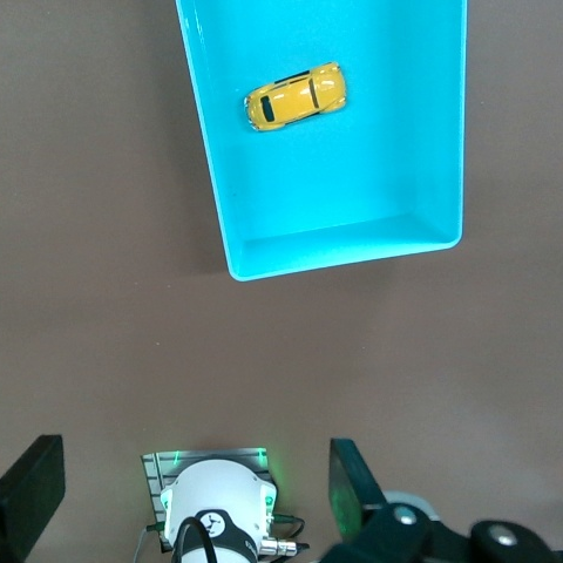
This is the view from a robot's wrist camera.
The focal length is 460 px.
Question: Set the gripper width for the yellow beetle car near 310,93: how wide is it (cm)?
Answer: Around 4.5 cm, I'd say.

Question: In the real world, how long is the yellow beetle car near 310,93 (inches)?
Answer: 4.2 in.

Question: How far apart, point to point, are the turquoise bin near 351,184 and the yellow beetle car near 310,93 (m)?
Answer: Best guess: 0.123 m.

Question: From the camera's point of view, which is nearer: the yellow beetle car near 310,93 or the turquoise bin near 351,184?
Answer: The yellow beetle car, I think.

